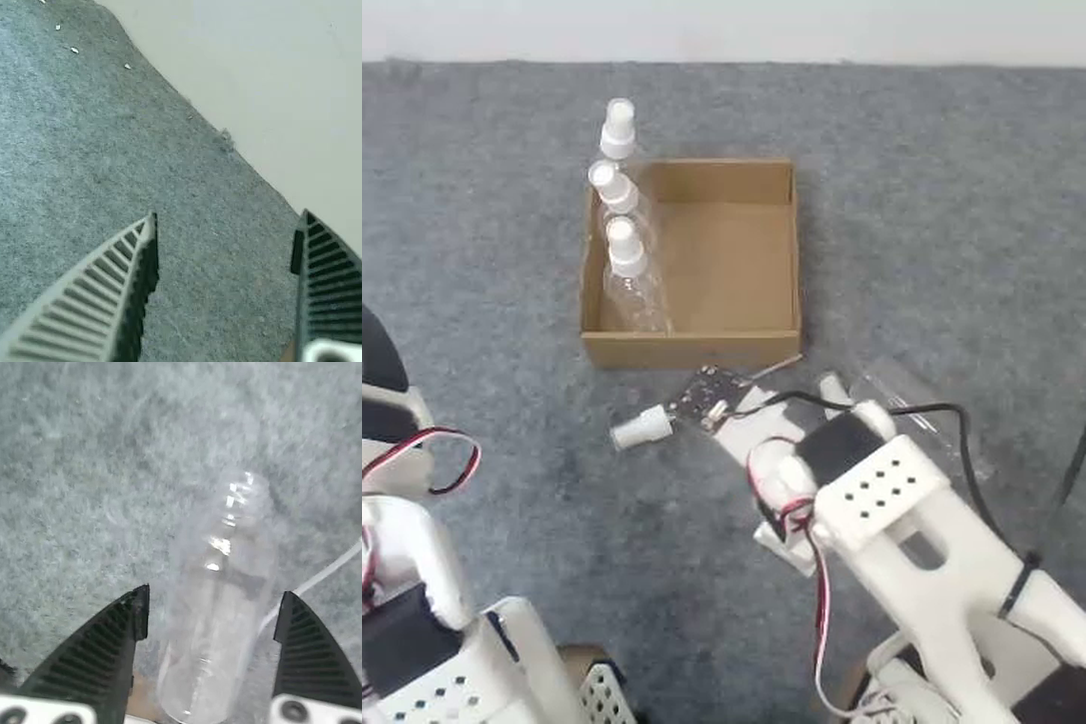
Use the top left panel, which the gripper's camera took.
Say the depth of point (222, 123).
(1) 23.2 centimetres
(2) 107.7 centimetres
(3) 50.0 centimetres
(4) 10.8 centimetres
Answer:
3
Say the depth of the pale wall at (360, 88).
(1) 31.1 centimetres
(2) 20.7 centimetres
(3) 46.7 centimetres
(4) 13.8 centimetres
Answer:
3
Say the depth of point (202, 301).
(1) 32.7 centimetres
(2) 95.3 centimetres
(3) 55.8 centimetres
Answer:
1
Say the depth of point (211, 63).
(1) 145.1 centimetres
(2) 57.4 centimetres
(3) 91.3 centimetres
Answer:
2
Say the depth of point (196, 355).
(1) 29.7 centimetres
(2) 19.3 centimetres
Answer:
1
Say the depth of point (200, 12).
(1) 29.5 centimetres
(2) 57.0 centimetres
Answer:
2
